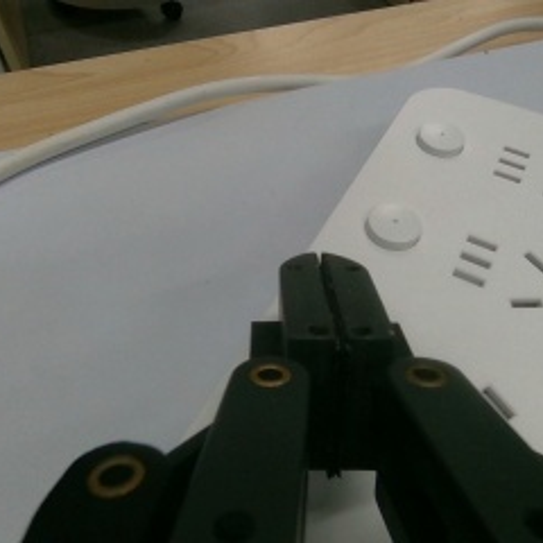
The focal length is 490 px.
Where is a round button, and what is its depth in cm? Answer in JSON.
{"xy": [394, 225], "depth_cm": 12.8}
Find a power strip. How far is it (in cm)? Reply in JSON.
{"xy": [467, 218], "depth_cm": 13.3}
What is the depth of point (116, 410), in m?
0.131
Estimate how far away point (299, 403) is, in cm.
6.4
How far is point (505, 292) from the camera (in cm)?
11.8
